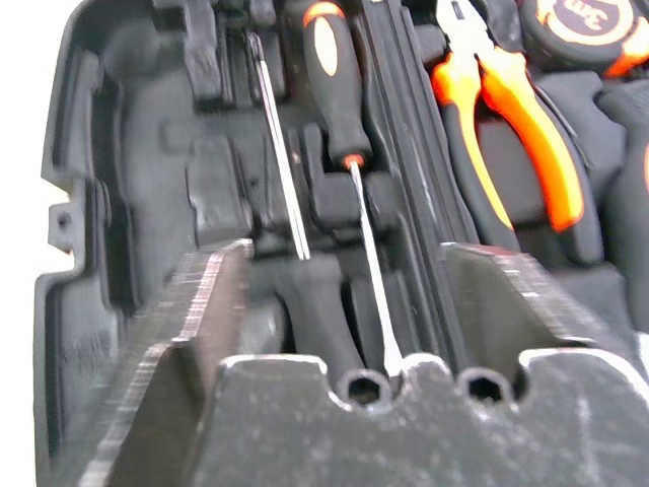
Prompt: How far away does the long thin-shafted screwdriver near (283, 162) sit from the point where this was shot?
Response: 16.7 centimetres

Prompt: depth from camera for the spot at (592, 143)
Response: 17.2 centimetres

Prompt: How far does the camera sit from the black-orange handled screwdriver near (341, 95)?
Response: 17.5 centimetres

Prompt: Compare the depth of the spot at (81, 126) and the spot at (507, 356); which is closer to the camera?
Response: the spot at (507, 356)

